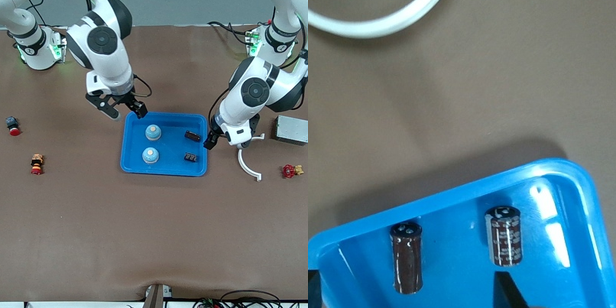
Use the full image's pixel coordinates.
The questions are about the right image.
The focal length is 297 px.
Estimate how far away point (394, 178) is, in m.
0.273
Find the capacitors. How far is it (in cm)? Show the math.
Location: (406, 258)
Edges: (394, 257), (421, 257)
Span in pixels = 421 - 394 = 27 px
Actual span ≈ 2.5 cm
Depth = focal length · actual span / span in pixels = 297 · 2.5 / 27 = 27.5 cm
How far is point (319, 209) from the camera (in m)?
0.289
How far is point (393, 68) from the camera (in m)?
0.242
